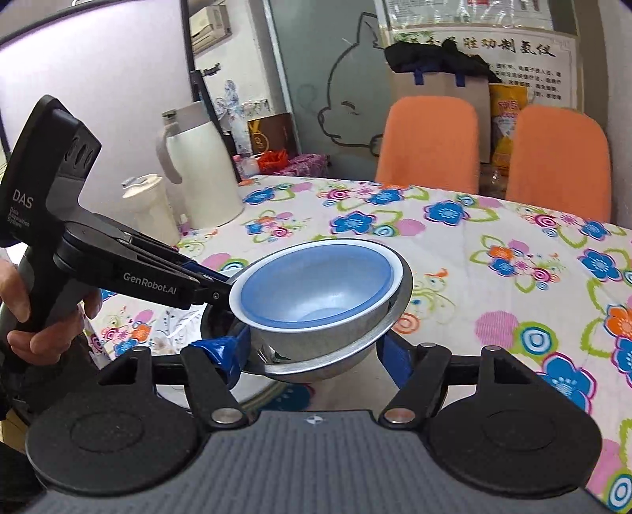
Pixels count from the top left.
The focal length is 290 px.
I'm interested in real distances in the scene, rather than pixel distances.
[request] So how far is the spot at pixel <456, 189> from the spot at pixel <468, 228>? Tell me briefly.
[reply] Approximately 511 millimeters.
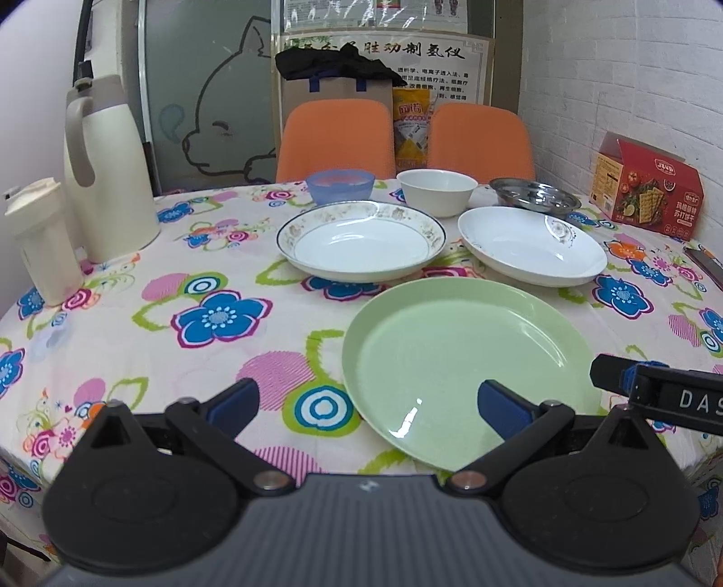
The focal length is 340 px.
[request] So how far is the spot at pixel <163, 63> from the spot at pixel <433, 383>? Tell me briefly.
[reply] Approximately 1854 millimeters.
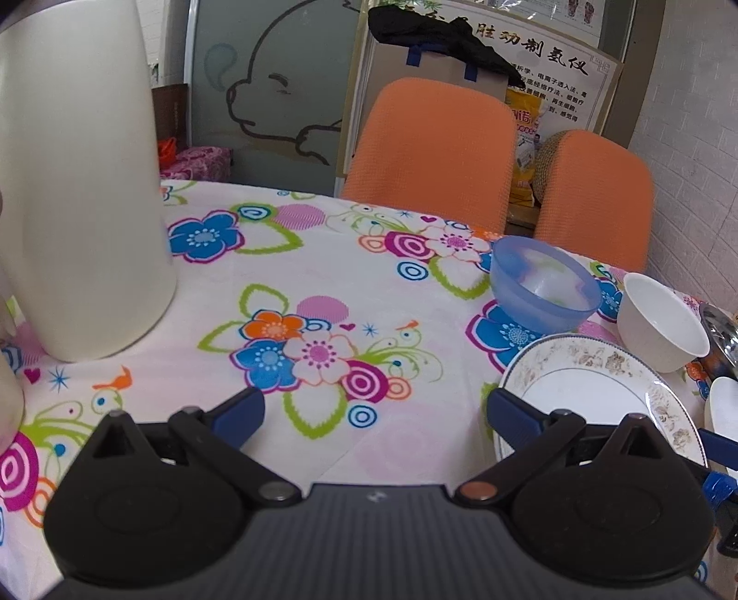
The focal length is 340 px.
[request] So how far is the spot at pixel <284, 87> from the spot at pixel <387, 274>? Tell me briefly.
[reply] Approximately 1215 millimeters.
